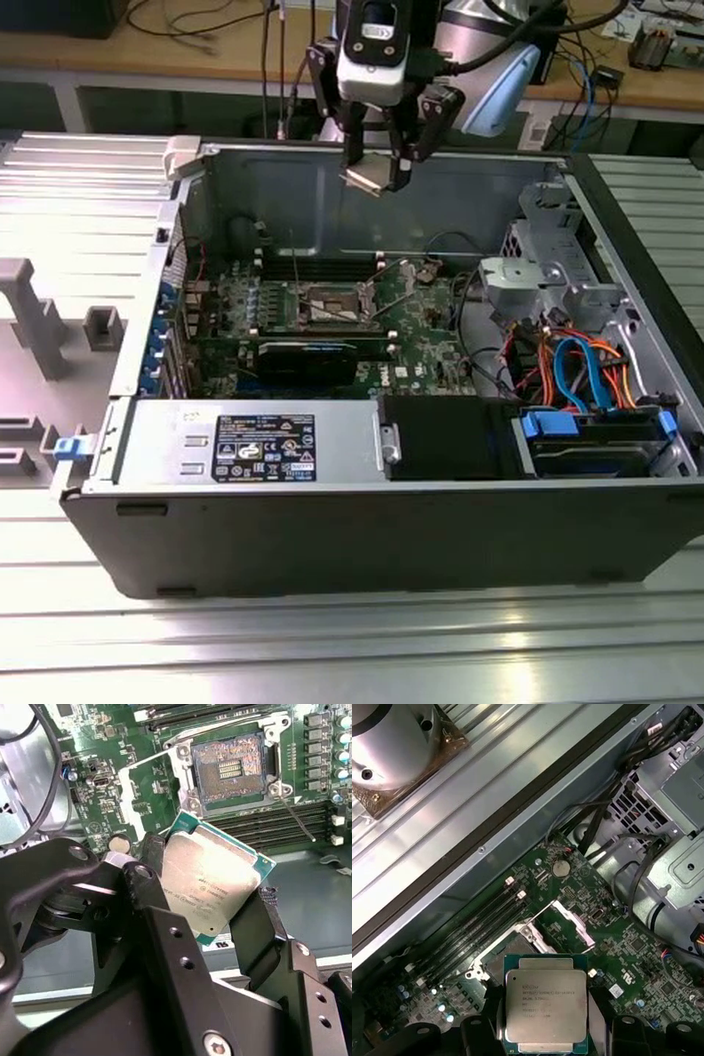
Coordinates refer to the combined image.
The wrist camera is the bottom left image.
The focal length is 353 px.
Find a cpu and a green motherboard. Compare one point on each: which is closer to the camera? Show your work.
Cpu: at (210, 885), depth ≈ 14.8 cm
Green motherboard: at (101, 766), depth ≈ 29.9 cm
Compare the depths: 14.8 < 29.9
Closer to the camera: cpu
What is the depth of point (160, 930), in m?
0.085
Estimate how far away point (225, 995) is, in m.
0.087
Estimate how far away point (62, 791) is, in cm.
32.5
